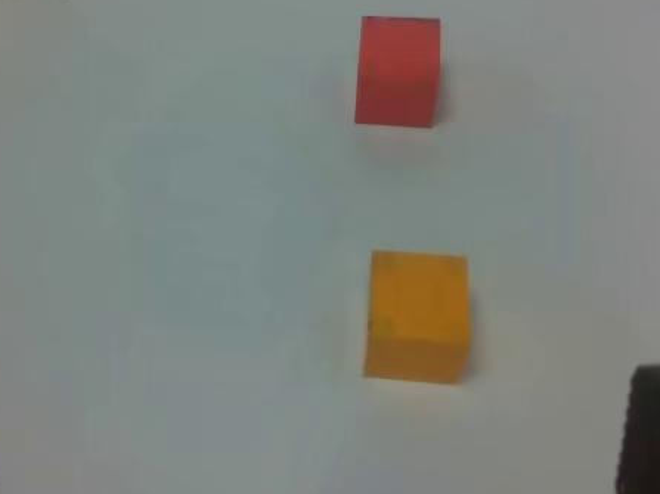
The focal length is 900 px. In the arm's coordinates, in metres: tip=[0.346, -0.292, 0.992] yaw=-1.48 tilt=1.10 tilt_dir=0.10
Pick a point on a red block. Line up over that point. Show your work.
Red block: at (400, 49)
Where the gripper would land: below the image
Offset right in the image: about 0.073 m
Offset up in the image: about 0.286 m
Image right, in the arm's axes = (cos(yaw), sin(yaw)) = (cos(-1.48), sin(-1.48)) = (0.091, -0.996)
Image up, in the arm's axes = (-sin(yaw), cos(yaw)) = (0.996, 0.091)
Move = offset right * image right + offset up * image up = 0.073 * (0.091, -0.996) + 0.286 * (0.996, 0.091) = (0.291, -0.047) m
Target = tip + move = (0.346, -0.292) + (0.291, -0.047) = (0.637, -0.339) m
Length of the move = sqrt(0.291^2 + (-0.047)^2) = 0.295 m
Lined up to begin with (within 0.02 m)? 0.295 >= 0.02, so no
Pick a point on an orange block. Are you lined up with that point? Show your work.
Orange block: at (420, 319)
Where the gripper would land: below the image
Offset right in the image: about 0.065 m
Offset up in the image: about 0.136 m
Image right, in the arm's axes = (cos(yaw), sin(yaw)) = (cos(-1.48), sin(-1.48)) = (0.091, -0.996)
Image up, in the arm's axes = (-sin(yaw), cos(yaw)) = (0.996, 0.091)
Move = offset right * image right + offset up * image up = 0.065 * (0.091, -0.996) + 0.136 * (0.996, 0.091) = (0.141, -0.052) m
Target = tip + move = (0.346, -0.292) + (0.141, -0.052) = (0.487, -0.344) m
Length of the move = sqrt(0.141^2 + (-0.052)^2) = 0.150 m
Lined up (within 0.02 m)? 0.150 >= 0.02, so no
